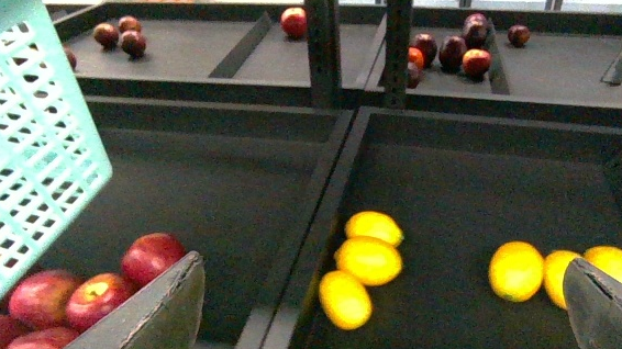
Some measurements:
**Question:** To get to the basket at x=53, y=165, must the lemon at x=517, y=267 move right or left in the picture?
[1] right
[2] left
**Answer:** [2] left

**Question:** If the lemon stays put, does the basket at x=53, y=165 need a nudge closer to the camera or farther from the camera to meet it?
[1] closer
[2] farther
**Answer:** [2] farther

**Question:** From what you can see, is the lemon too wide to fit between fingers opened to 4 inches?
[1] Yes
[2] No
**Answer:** [2] No

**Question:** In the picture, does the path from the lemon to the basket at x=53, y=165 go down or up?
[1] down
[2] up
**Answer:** [2] up

